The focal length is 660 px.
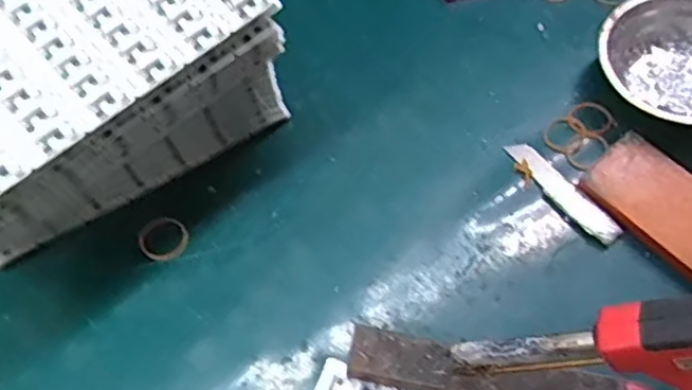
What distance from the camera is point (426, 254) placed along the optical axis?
1.545 feet

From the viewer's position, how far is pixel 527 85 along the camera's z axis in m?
0.543

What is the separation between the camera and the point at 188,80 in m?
0.421

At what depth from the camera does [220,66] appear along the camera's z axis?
1.407 feet

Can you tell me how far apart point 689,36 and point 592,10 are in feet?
0.275

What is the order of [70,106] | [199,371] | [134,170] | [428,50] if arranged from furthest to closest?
1. [428,50]
2. [134,170]
3. [199,371]
4. [70,106]

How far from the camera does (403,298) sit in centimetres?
45.6

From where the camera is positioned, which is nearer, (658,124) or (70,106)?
(70,106)

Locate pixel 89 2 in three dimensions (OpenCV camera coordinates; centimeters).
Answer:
(-16.2, -12.1, 43.5)

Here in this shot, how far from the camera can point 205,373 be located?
445 mm

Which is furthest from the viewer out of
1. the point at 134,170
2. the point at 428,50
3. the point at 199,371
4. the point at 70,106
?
the point at 428,50

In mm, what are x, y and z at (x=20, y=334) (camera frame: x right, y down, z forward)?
(-226, 97, 467)

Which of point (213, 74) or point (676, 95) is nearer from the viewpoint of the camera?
point (213, 74)

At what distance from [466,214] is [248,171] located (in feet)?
0.565

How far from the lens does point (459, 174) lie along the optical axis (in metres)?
0.510

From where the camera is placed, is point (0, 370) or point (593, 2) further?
point (593, 2)

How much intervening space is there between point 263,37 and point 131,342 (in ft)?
0.742

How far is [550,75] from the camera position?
546 millimetres

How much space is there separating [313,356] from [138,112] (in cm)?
19.2

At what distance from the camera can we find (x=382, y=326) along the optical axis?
0.448 meters

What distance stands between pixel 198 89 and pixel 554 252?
0.268 m

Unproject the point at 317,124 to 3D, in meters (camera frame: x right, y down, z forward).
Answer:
(-0.022, -0.057, 0.543)

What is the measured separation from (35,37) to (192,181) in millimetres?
148
